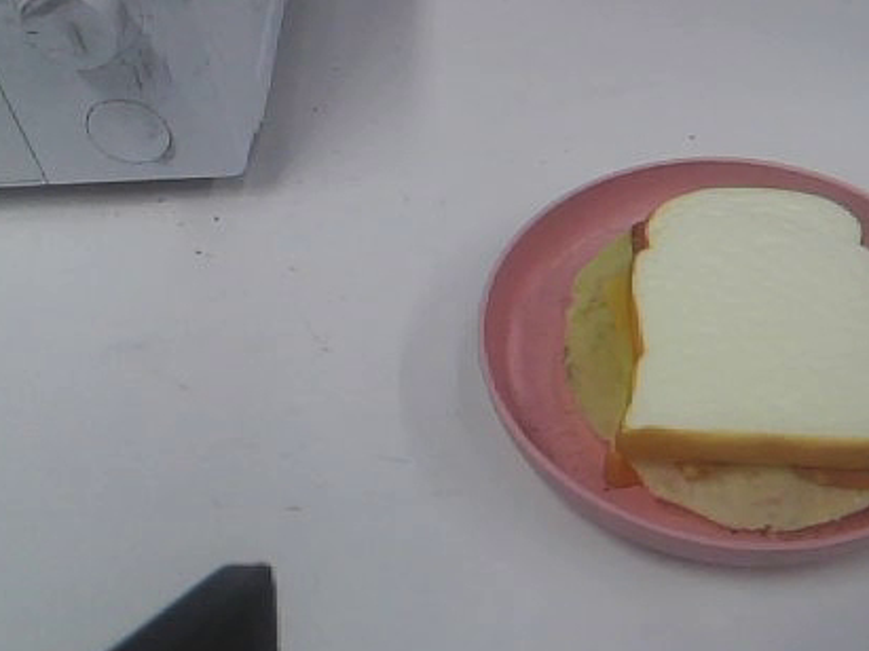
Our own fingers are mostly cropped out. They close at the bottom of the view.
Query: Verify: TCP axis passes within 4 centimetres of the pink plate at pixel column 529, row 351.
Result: No.
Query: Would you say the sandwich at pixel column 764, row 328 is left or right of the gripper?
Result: Right.
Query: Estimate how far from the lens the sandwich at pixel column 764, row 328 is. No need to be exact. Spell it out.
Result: Forty centimetres.
